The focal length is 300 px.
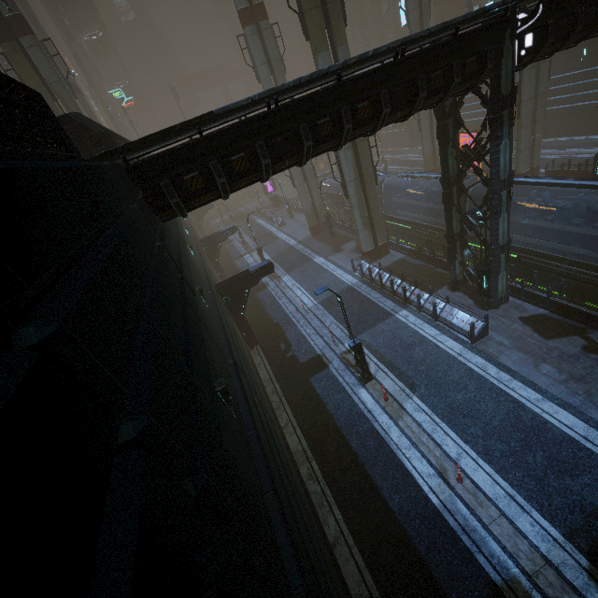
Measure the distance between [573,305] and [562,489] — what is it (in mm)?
8126

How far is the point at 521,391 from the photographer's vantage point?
38.0 feet

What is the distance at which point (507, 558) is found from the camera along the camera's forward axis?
8094 mm

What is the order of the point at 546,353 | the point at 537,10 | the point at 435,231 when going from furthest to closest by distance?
the point at 435,231, the point at 546,353, the point at 537,10

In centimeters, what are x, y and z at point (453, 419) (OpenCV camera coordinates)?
(599, 465, 1159)

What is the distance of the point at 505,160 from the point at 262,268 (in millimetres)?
12438

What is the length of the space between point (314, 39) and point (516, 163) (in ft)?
65.2

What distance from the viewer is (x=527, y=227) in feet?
54.5

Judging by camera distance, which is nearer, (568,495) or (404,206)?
(568,495)

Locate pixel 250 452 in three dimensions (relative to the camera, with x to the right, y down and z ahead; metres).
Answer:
(-0.99, 3.15, 6.12)

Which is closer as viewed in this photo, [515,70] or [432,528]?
[432,528]

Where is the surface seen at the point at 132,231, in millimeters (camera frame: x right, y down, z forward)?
(-2728, -1108, 4891)

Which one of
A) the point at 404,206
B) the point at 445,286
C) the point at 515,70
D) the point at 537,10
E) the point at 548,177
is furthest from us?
the point at 404,206

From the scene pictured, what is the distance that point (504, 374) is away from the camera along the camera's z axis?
488 inches

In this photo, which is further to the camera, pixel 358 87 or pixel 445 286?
pixel 445 286

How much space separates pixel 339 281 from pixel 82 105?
36.1 meters

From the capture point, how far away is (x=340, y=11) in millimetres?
16234

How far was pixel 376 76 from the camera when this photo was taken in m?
8.26

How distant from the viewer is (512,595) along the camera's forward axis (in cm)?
752

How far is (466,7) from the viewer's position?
118 ft

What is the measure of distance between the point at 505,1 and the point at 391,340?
42.7ft

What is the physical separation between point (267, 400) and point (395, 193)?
60.9ft

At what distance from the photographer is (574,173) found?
77.8ft
